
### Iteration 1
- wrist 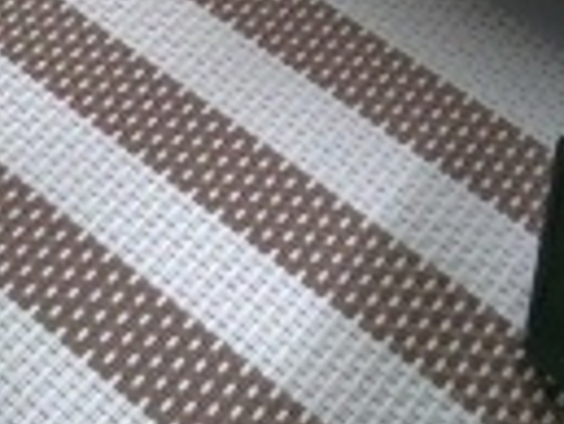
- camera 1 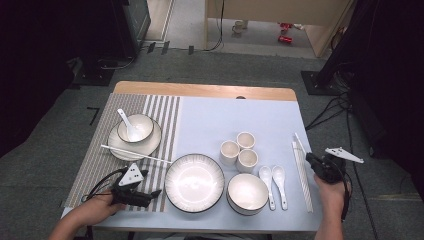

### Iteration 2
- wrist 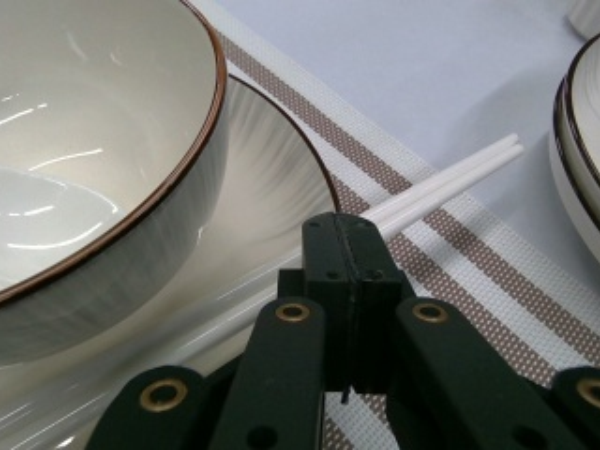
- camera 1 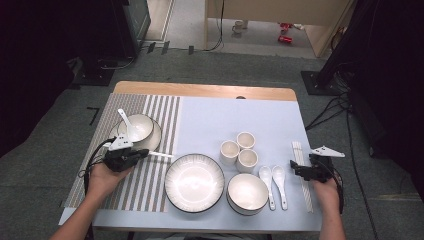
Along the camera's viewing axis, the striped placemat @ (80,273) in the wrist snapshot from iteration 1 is 10.3 centimetres out.
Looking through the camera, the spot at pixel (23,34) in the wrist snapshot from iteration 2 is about 12.8 centimetres away.
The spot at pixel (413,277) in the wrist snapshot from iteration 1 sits 11.1 centimetres from the camera.
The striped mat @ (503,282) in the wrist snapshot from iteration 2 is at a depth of 15.2 centimetres.
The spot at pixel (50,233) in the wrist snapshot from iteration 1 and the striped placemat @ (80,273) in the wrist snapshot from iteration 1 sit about 0.6 centimetres from each other.
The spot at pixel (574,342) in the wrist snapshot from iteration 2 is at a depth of 14.1 centimetres.
